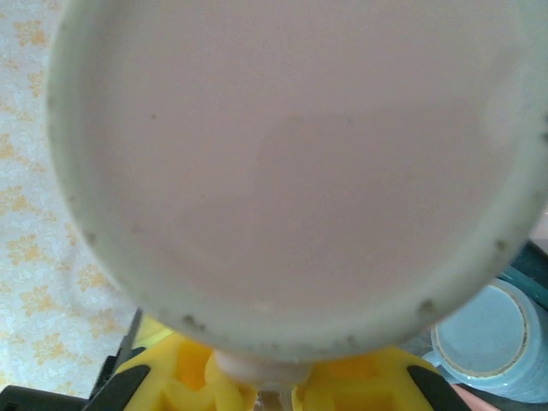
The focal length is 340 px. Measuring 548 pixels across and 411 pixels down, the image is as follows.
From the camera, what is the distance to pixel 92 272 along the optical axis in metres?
0.643

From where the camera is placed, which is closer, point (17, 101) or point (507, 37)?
point (507, 37)

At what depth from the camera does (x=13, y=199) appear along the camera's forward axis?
0.597m

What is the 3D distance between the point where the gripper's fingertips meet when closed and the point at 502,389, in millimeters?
297

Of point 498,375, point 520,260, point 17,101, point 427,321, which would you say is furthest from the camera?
point 17,101

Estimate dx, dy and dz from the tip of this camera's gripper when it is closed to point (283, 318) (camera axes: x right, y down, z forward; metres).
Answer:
(0.001, -0.019, -0.046)

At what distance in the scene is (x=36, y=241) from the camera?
0.609m

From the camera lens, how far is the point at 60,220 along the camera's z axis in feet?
2.050

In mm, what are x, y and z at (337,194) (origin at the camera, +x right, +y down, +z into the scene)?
(9, -1, 49)

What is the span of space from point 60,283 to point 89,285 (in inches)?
1.92

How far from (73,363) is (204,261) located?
0.750m

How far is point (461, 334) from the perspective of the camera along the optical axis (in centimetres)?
32.4

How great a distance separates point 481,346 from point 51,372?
70.2cm

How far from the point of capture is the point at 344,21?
0.165 feet

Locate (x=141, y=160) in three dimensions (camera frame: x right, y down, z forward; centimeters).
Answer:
(-2.1, -0.7, 5.2)

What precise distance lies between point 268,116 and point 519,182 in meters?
0.037

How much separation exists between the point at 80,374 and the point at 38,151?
16.92 inches

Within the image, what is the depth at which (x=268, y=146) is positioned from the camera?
0.050m

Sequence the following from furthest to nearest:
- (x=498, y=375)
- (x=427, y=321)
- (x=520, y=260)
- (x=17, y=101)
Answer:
(x=17, y=101) > (x=520, y=260) > (x=498, y=375) > (x=427, y=321)

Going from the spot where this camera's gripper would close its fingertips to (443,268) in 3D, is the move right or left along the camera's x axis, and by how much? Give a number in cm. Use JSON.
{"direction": "right", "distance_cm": 2.3}

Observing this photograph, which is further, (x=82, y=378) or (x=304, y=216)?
(x=82, y=378)

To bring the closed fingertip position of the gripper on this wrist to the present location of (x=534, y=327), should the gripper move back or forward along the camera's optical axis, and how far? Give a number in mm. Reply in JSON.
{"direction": "forward", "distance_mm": 182}

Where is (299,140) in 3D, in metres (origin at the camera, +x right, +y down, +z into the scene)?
(0.003, -0.009, 0.049)

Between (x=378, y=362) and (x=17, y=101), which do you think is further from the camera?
(x=17, y=101)

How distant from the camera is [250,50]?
51 millimetres

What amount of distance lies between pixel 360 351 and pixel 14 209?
0.734m

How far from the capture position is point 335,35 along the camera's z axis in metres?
0.050
